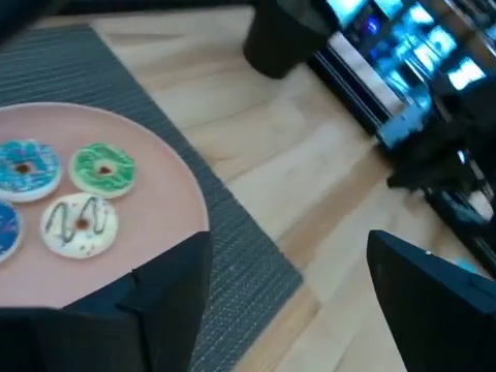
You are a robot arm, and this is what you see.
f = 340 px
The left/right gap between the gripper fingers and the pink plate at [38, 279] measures 15.9 centimeters left.
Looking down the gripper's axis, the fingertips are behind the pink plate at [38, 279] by 8.9 centimeters.
